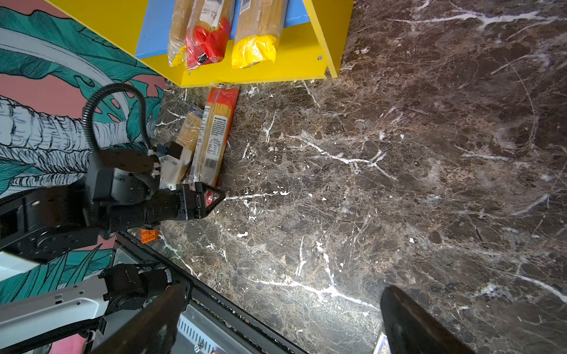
Shift the hand to face the pasta packet at (262, 14): how much over and up or down?
0.028 m left; 0.161 m up
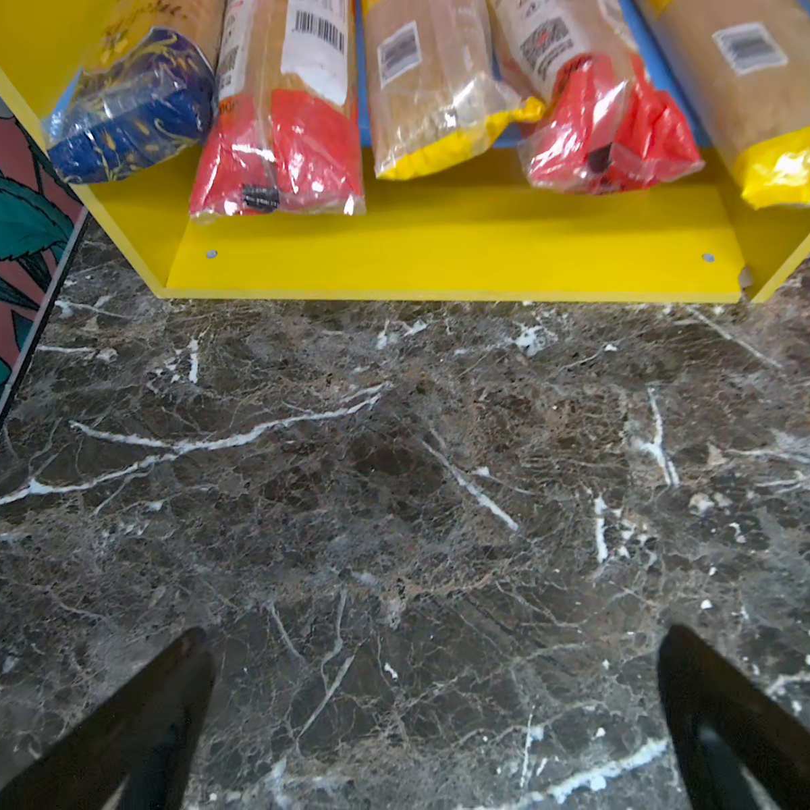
Shift the hand to face the red-ended packet at (280, 156): how much over and up or down?
0.071 m left; 0.084 m up
